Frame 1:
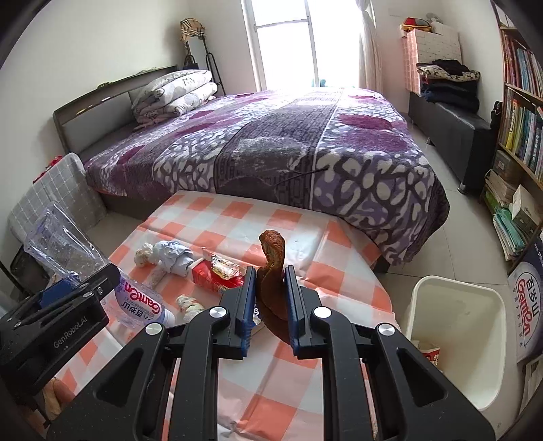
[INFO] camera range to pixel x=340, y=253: 0.344 meters
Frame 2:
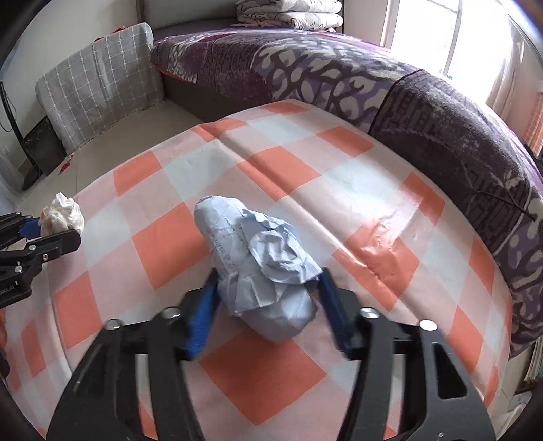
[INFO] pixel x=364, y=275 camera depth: 0.126 meters
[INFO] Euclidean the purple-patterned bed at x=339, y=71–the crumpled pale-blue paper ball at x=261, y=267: 0.321 meters
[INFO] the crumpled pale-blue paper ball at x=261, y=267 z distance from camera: 0.095 meters
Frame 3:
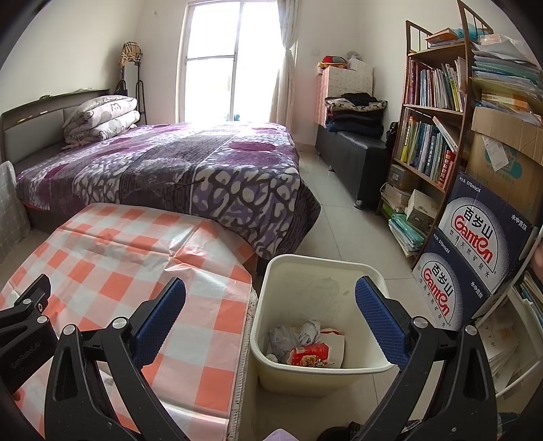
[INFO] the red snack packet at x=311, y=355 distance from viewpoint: 0.354 meters
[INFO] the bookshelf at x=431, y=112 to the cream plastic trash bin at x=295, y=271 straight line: 0.915 meters
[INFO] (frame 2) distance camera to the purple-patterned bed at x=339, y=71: 0.252 meters
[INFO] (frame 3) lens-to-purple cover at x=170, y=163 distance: 0.560 meters
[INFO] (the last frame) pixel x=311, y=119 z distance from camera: 2.250 meters
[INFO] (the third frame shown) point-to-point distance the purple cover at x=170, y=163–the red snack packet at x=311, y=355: 0.621 meters
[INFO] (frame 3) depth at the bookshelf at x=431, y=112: 0.630 meters
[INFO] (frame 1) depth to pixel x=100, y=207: 1.057 meters
